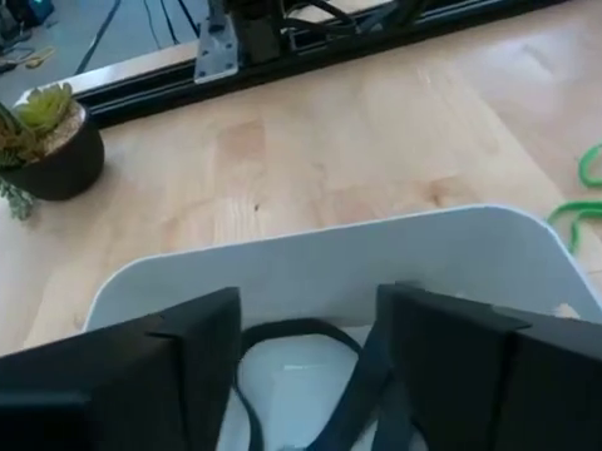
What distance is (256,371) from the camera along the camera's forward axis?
8.72 inches

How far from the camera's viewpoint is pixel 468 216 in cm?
17.6

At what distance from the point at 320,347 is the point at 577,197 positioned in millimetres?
187

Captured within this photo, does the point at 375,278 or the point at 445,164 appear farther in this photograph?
the point at 445,164

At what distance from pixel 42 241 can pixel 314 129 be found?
262mm

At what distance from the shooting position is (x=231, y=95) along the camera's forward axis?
0.438 m

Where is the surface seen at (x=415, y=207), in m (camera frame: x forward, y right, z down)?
(0.286, 0.078, -0.012)

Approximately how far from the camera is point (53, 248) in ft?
1.081

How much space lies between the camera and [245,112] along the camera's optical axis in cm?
40.9

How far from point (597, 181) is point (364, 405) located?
20.5cm

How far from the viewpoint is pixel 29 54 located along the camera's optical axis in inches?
119.38

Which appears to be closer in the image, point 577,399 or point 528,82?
point 577,399

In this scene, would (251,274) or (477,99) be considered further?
(477,99)

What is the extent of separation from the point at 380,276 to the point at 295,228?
102 millimetres

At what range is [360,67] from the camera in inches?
16.62

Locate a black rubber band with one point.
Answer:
(295, 337)

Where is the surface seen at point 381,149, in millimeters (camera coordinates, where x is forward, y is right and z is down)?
(331, 64, -60)

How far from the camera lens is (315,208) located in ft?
0.993
